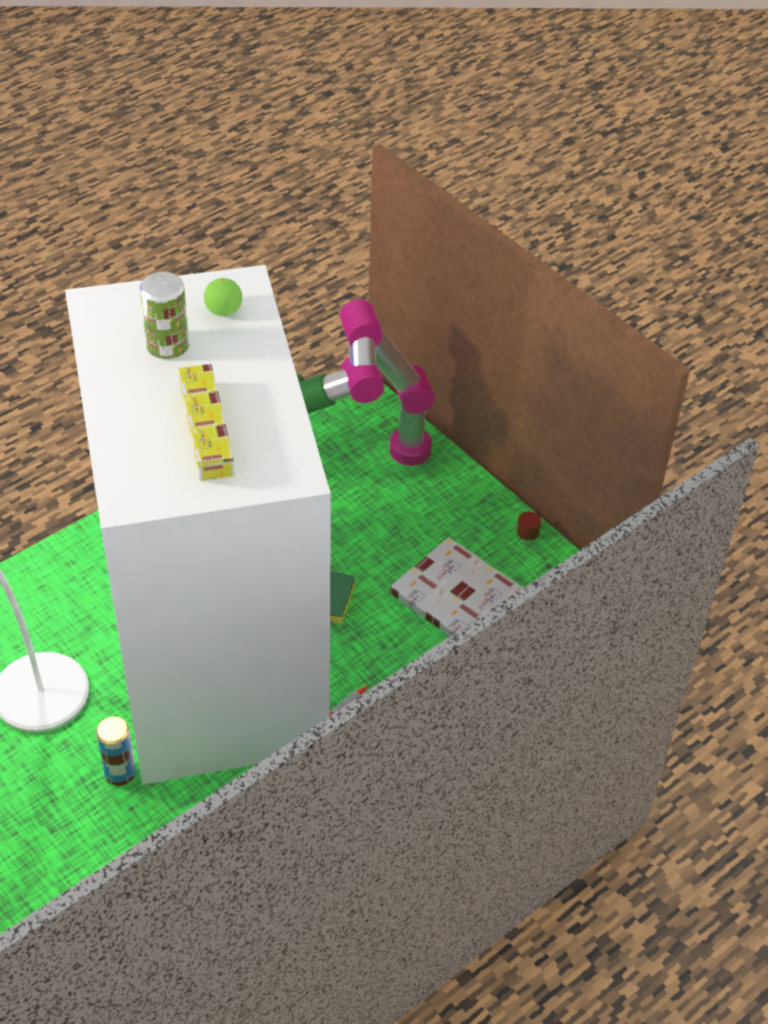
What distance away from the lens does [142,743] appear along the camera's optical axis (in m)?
2.509

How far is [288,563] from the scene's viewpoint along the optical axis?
226.0 cm

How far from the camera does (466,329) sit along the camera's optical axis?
9.697ft

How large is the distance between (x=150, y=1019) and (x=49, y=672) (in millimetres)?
713

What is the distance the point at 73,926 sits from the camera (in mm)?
1915

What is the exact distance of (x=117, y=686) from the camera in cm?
273.0

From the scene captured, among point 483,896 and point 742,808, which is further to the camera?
point 742,808

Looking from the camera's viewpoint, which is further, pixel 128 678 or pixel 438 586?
pixel 438 586

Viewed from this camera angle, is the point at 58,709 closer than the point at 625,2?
Yes

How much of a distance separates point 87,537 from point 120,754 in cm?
57.4

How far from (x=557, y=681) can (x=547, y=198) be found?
8.522 ft

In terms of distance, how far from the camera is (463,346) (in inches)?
117.79

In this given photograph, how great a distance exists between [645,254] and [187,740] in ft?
8.495

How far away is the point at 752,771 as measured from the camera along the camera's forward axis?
11.114 ft

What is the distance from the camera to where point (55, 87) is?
5.079 m

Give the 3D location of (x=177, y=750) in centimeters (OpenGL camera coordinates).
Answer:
(-34.0, -39.3, -254.7)

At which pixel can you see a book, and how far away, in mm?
[452,587], 2877 mm

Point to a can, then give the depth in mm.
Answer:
(164, 315), 2274 mm

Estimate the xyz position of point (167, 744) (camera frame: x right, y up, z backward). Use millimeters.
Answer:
(-354, -380, -2528)
